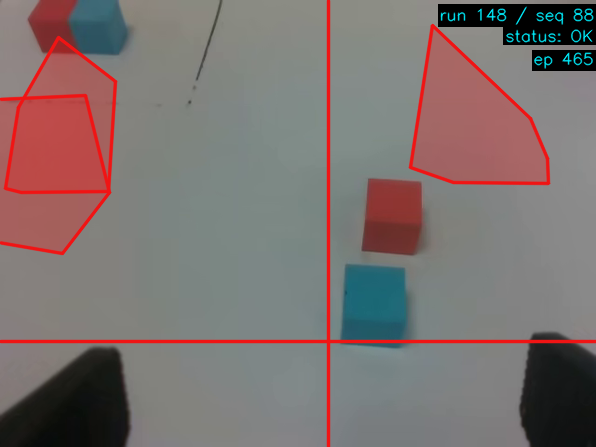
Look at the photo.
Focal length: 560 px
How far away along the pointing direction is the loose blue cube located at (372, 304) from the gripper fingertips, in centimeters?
The loose blue cube located at (372, 304): 20 cm.
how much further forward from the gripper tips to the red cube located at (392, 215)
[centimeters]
Close to 26 cm.
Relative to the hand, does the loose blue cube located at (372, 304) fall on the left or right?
Right, that's it.
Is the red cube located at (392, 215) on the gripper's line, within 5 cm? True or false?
False.
